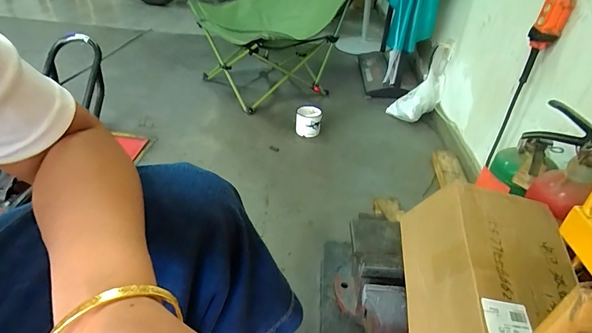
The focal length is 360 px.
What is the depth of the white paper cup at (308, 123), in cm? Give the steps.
Edge pixels: (308, 104), (308, 138)
True span ~ 14.3 cm
Span in pixels = 138 - 104 = 34 px
Distance = focal length * true span / span in pixels = 360 * 14.3 / 34 = 151.4 cm
